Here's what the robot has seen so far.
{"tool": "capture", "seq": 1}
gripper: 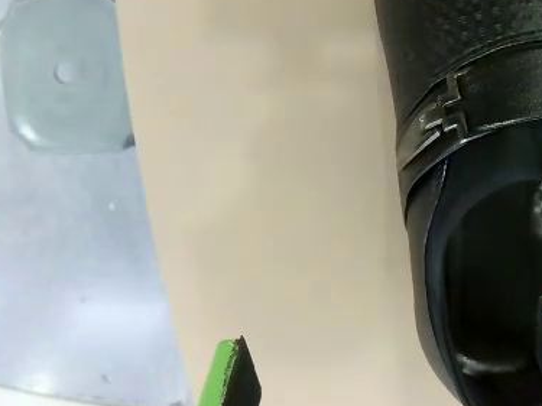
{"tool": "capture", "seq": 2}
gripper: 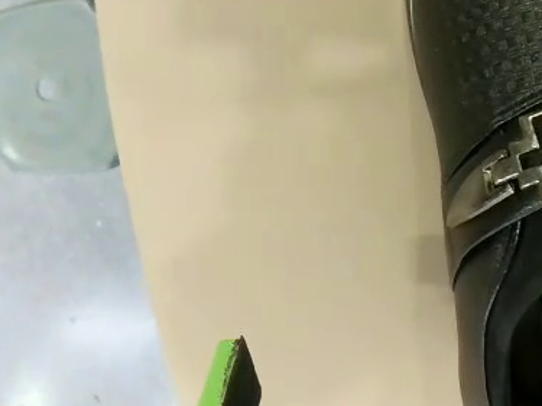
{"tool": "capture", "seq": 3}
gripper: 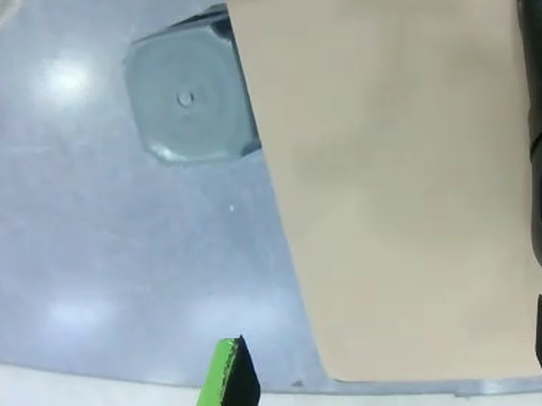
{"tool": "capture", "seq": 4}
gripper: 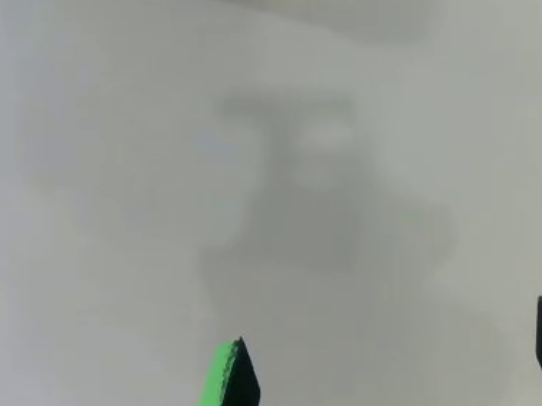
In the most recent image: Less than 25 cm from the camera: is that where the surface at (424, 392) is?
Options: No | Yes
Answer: No
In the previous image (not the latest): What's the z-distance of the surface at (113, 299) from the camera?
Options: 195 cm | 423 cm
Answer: 195 cm
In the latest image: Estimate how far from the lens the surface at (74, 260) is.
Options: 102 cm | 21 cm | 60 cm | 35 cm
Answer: 35 cm
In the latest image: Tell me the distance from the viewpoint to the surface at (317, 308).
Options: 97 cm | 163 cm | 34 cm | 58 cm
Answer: 34 cm
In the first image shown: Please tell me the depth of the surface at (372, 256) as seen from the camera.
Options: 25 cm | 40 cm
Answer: 25 cm
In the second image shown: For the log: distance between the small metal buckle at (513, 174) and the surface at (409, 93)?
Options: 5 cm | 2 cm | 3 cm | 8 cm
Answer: 8 cm
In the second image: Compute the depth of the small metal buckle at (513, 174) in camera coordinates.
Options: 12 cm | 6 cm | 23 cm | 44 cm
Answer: 12 cm
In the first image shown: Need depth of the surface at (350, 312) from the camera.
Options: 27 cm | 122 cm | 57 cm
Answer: 27 cm
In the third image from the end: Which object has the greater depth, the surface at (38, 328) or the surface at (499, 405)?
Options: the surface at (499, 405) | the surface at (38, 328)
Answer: the surface at (38, 328)
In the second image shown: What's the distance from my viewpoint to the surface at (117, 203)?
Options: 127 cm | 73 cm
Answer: 127 cm
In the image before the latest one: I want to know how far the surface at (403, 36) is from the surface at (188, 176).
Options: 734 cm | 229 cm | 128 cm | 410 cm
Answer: 128 cm
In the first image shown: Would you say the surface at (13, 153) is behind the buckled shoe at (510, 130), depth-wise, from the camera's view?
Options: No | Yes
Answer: Yes
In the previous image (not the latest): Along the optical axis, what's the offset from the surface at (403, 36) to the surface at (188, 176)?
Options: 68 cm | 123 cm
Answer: 123 cm
